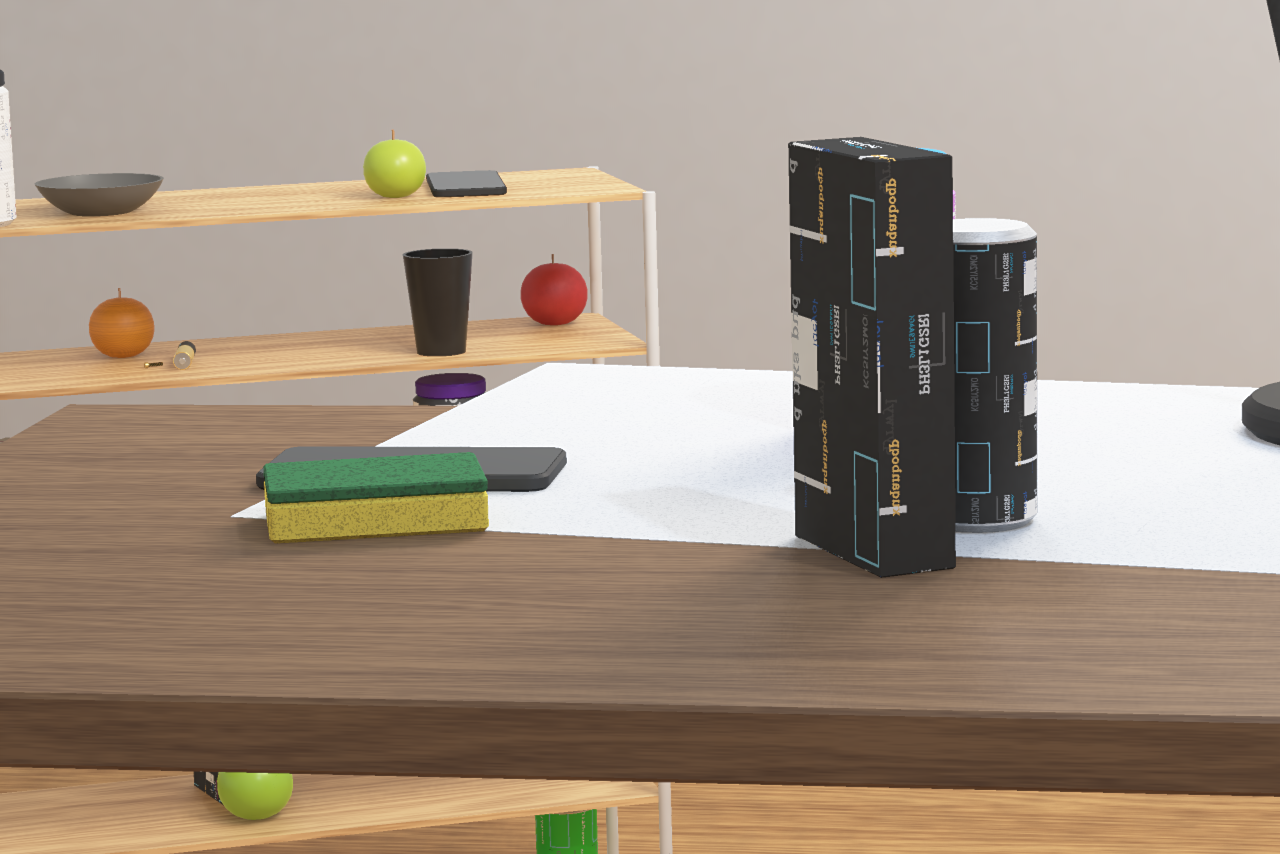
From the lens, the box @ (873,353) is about 1.34 m away.
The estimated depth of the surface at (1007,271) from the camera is 1.41 m.
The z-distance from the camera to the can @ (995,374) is 1.41 m.
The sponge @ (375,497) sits 1.45 m from the camera.
